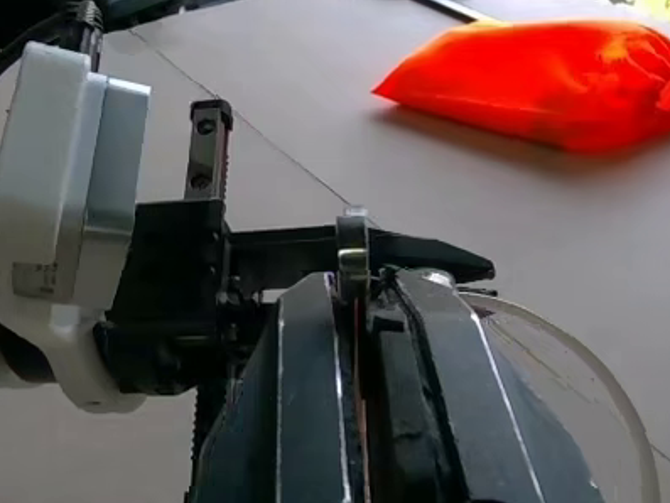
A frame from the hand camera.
By my estimate, the spot at <576, 149> is 443 mm from the camera.
The spot at <405, 282> is at a depth of 87 mm.
The camera is separated from the spot at <534, 424> by 65 mm.
The spot at <591, 88> is at a depth of 428 mm.
